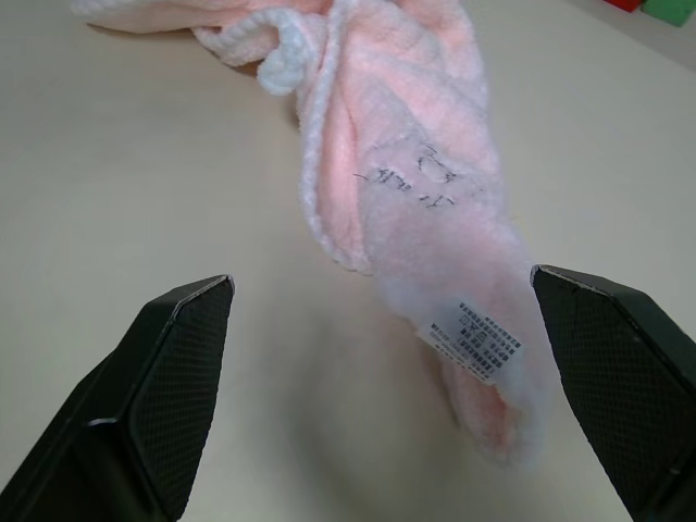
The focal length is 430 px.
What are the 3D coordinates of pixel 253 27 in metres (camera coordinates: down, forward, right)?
(-0.117, 0.214, -0.045)

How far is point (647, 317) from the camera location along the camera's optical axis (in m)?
0.068

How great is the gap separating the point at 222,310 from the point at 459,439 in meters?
0.087

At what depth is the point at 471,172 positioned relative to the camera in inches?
7.15

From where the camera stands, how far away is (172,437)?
0.067m

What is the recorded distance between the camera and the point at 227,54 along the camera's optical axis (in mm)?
221

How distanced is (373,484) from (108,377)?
94 millimetres

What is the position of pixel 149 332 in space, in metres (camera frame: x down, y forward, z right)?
(0.011, 0.068, -0.031)

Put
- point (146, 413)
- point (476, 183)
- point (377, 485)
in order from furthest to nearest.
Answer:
point (476, 183)
point (377, 485)
point (146, 413)

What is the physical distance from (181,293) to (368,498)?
0.283ft

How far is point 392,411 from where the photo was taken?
0.139 m

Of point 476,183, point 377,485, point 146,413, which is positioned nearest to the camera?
point 146,413

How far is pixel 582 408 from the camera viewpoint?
8.2cm

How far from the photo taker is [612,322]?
0.238ft

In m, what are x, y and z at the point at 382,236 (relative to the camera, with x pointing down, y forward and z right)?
(-0.009, 0.158, 0.015)

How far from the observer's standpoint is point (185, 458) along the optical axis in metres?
0.072

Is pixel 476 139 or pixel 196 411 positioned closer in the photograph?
pixel 196 411

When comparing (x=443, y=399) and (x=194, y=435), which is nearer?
(x=194, y=435)

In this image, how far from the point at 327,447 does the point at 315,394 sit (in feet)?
0.054

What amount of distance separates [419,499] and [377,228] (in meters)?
0.090

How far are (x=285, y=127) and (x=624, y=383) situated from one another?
167 millimetres

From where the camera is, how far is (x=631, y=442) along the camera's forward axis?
0.068m
